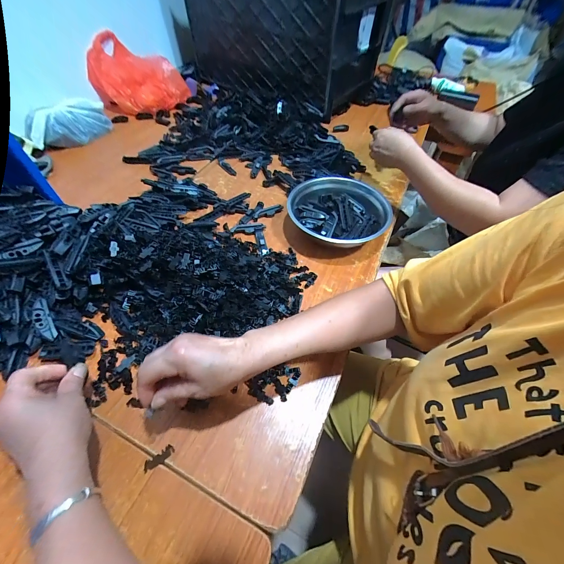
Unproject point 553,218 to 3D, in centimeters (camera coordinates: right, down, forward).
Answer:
(19.9, -4.6, 19.9)

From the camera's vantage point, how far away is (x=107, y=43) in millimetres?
895

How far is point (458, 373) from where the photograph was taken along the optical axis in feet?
0.79

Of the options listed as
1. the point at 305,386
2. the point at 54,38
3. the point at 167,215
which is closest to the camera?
the point at 305,386

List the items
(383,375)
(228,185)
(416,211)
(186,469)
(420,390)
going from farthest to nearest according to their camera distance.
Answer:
(416,211) → (228,185) → (383,375) → (186,469) → (420,390)

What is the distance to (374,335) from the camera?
13.47 inches

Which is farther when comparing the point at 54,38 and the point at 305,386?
the point at 54,38

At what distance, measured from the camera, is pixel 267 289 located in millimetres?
458

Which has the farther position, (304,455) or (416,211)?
(416,211)

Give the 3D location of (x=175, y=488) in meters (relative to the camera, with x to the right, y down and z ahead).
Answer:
(-0.123, 0.238, 0.312)

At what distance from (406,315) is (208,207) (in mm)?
478

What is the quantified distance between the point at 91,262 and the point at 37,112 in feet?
2.02

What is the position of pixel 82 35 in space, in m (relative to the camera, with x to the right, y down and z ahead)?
(-0.786, -0.971, 1.068)

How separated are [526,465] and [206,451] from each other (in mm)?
310

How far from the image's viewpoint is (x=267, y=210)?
0.60 meters

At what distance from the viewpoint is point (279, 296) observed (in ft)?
1.48

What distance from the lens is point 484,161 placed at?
0.58m

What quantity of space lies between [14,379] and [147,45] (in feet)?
4.50

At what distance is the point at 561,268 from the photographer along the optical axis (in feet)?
0.61

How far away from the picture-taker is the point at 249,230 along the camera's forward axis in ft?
1.86

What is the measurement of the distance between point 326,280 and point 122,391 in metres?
0.36

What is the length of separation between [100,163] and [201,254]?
55.0 cm

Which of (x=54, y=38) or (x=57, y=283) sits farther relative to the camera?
(x=54, y=38)
